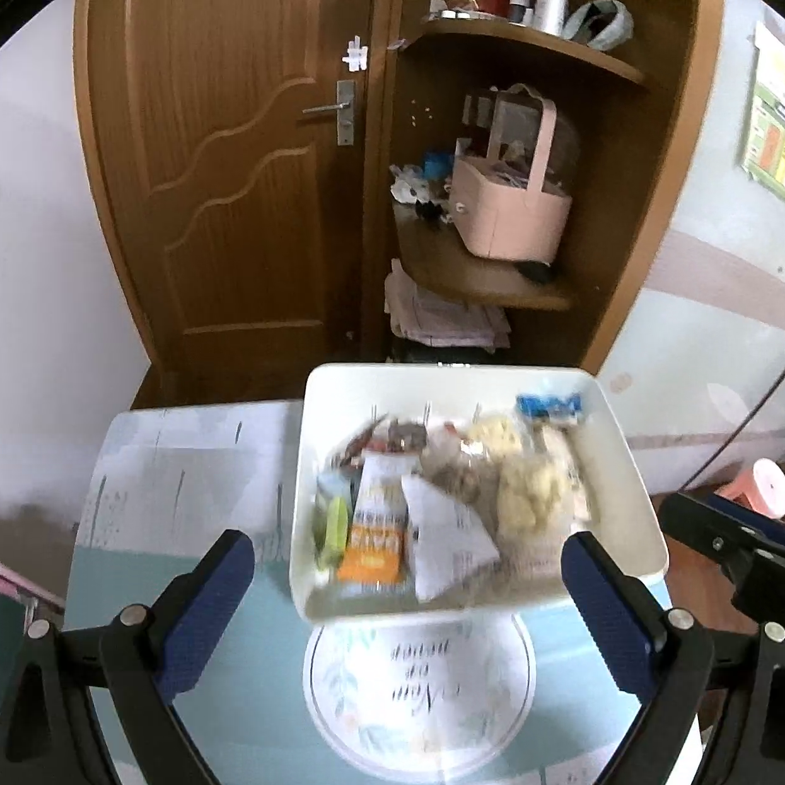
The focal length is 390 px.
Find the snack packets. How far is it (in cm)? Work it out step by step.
Position in the image: (437, 499)
Opposite edges: (404, 476), (462, 582)
Span in the image = √((462 − 404)² + (582 − 476)²) = 121 px
Actual span ≈ 9.0 cm
Distance = focal length × actual span / span in the image = 390 × 9.0 / 121 = 29.0 cm
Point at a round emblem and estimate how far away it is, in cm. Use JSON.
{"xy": [418, 688], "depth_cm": 27.3}
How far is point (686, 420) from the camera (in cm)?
81.0
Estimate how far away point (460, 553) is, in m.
0.27
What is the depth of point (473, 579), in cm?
29.2
